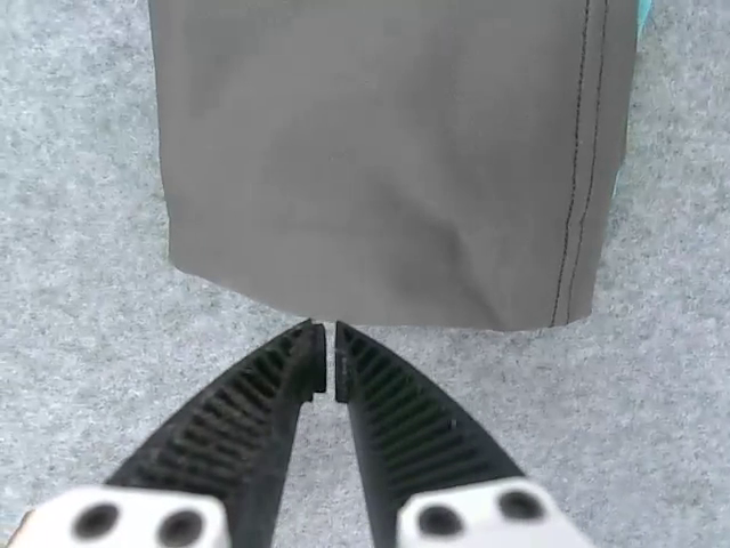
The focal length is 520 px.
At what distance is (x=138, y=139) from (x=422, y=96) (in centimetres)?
12.5

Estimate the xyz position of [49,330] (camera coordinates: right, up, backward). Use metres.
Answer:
(-0.147, -0.030, -0.248)

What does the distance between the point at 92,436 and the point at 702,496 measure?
34.7 cm

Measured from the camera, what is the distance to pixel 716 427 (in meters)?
0.297

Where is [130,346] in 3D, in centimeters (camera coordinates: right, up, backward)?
(-11.1, -3.8, -25.3)

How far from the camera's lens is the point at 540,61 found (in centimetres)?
19.5

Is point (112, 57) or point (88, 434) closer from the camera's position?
point (112, 57)

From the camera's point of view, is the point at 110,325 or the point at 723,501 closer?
the point at 110,325

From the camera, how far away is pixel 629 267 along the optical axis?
10.44 inches

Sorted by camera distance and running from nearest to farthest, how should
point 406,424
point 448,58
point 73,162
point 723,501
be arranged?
point 406,424
point 448,58
point 73,162
point 723,501

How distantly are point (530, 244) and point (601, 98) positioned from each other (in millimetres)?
63

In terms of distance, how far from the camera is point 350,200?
0.211 meters

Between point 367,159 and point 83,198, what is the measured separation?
12.9 centimetres

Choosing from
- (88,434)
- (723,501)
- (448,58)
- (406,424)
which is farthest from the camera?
(723,501)

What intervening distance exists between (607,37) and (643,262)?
12.1 cm

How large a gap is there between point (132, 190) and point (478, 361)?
0.188 m

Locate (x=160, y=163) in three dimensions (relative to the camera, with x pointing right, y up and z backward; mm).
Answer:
(-85, 44, -222)

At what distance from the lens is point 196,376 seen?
0.260m

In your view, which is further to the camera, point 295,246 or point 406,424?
point 295,246

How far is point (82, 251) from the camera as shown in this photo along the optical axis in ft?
0.785

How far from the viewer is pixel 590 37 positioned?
0.193 meters

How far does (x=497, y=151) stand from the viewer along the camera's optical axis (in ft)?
0.681

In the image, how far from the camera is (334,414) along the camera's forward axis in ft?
0.895
